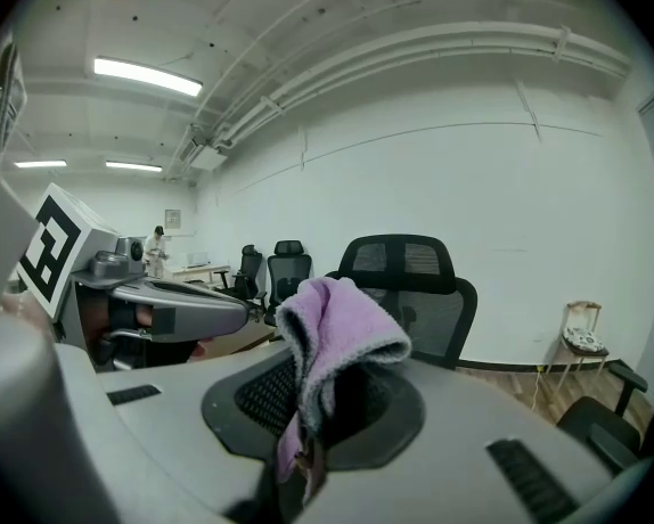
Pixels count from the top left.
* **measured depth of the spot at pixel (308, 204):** 1.99 meters
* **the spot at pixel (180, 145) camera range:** 2.10 meters
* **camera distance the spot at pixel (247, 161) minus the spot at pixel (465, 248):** 1.43 meters
